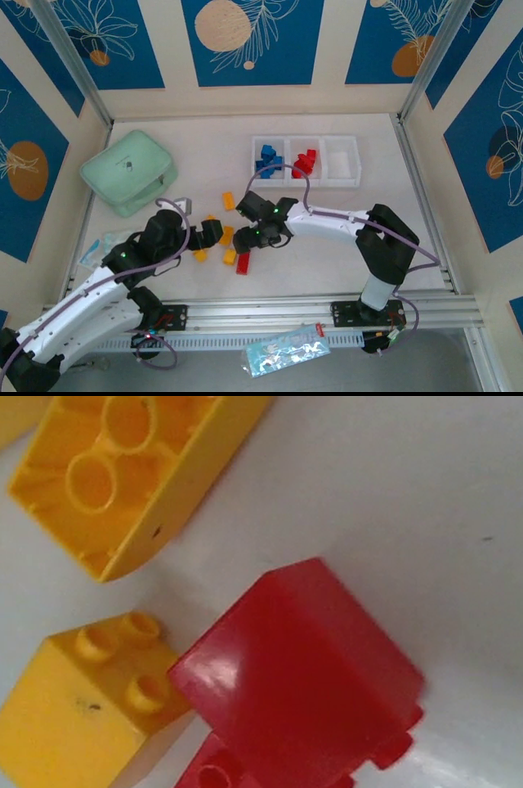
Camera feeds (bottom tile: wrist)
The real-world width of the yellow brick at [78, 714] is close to 3.2 centimeters.
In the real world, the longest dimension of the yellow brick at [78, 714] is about 5.1 centimeters.
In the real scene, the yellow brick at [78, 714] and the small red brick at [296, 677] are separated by 5.2 centimeters, point to point.
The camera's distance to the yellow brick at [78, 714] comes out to 12.5 centimeters.
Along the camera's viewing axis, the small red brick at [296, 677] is 10.7 centimeters out.
